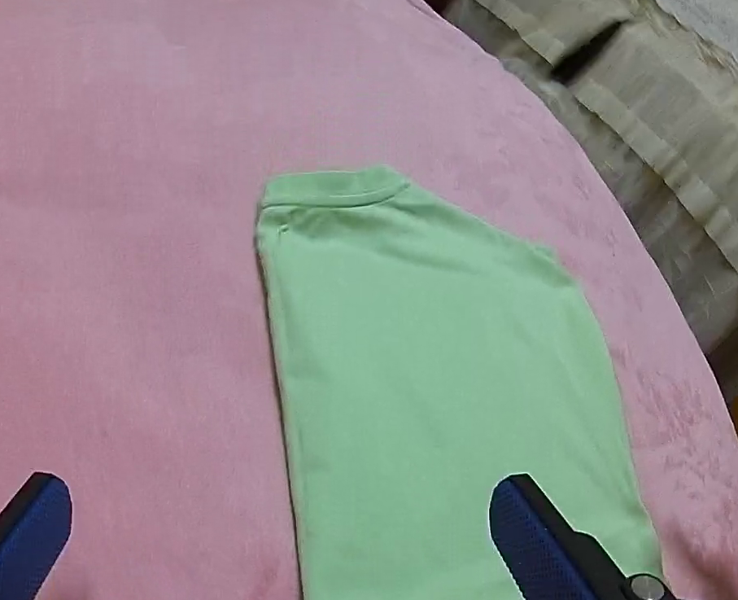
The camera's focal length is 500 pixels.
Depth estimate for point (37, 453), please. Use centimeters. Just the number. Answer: 15.6
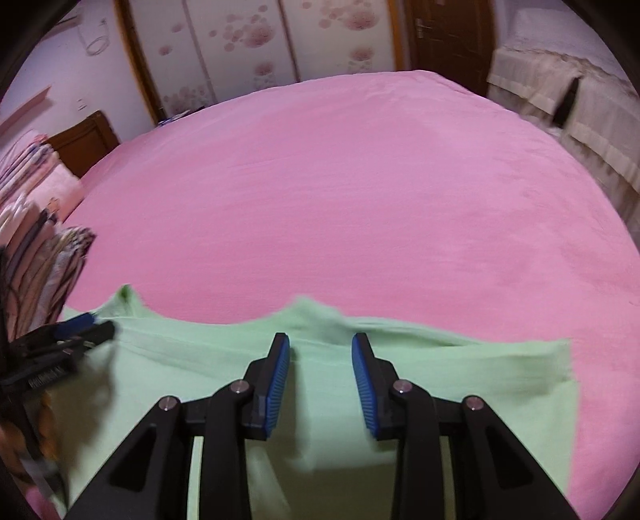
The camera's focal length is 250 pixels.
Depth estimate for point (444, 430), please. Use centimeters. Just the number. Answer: 6.0
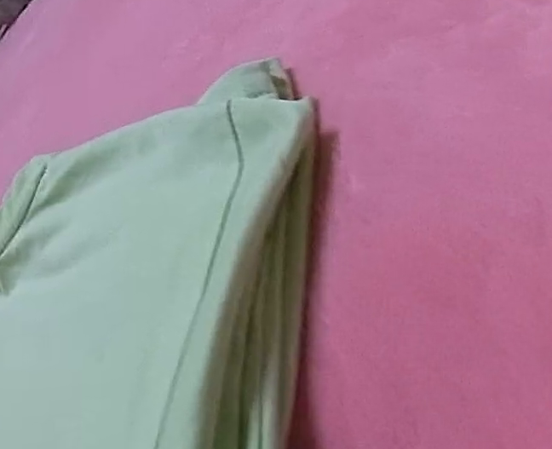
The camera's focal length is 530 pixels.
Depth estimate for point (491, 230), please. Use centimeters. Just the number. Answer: 10.0
